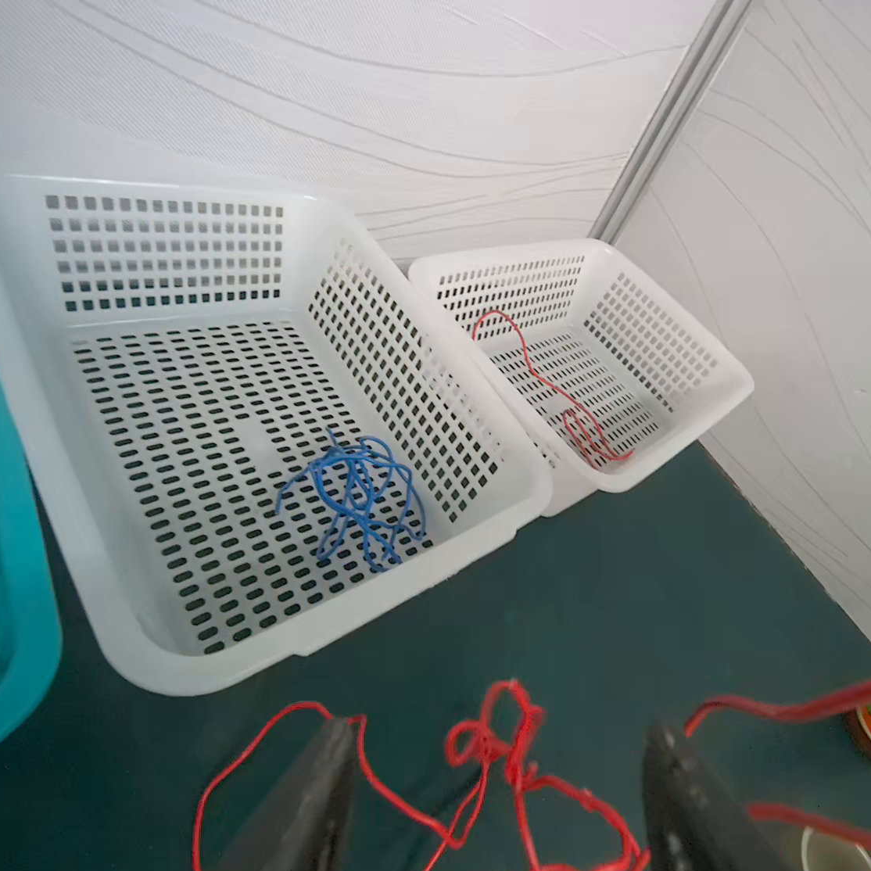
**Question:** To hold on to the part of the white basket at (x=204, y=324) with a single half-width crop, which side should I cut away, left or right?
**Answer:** Right

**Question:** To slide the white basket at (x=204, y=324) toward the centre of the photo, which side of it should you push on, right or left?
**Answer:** Left

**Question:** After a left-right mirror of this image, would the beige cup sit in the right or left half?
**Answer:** Left

